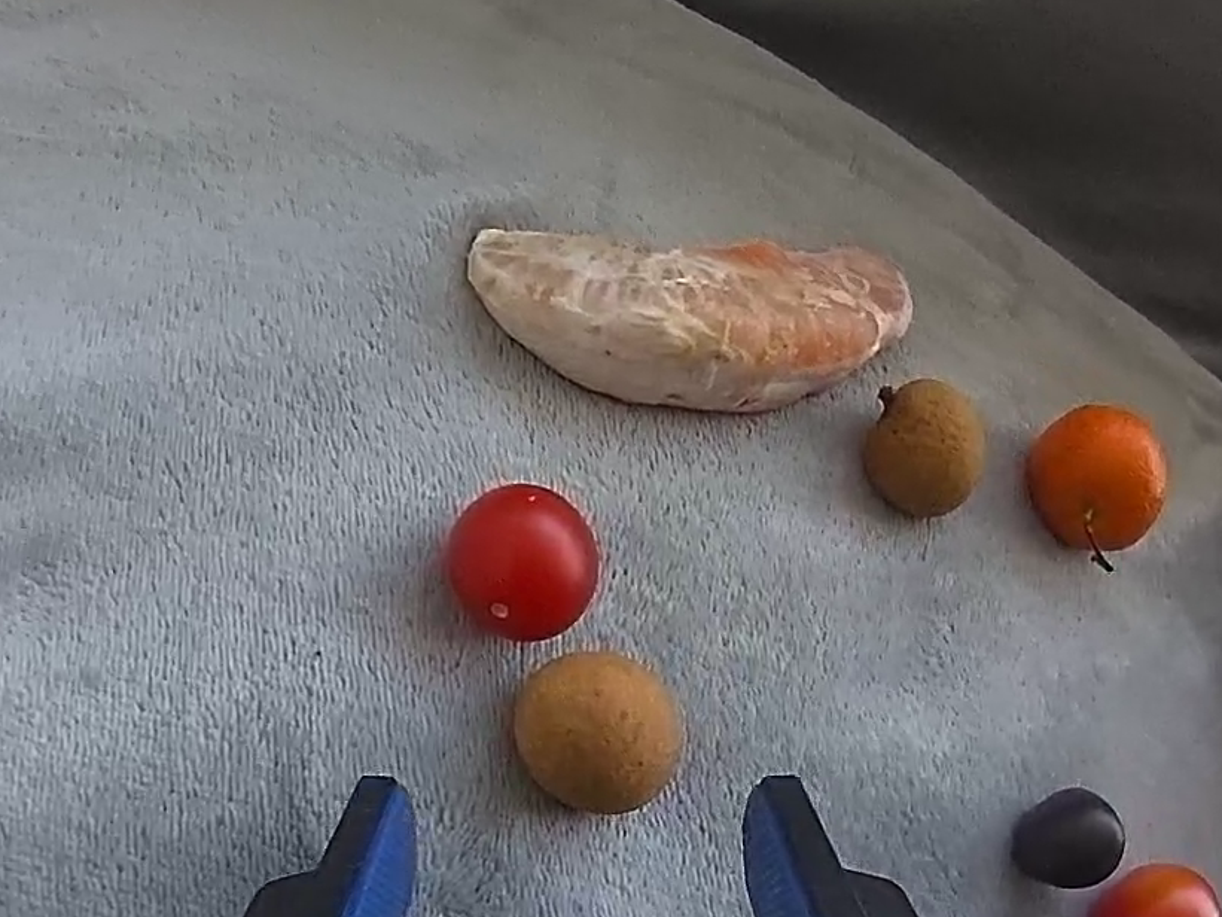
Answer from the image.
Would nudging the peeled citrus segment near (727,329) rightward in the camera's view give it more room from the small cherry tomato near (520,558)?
yes
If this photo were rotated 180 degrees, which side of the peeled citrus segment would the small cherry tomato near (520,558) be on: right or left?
right
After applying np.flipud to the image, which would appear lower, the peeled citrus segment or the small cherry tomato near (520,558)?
the peeled citrus segment
